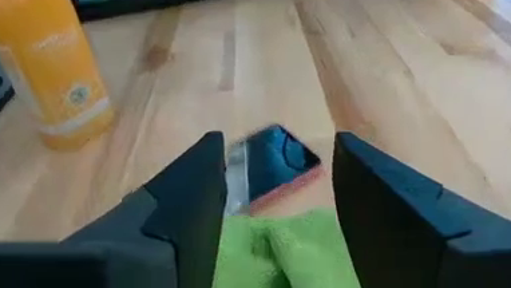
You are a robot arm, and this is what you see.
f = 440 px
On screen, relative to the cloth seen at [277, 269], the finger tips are higher.
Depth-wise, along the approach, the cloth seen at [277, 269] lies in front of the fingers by 11.0 centimeters.
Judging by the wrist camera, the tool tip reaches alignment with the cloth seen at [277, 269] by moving down.
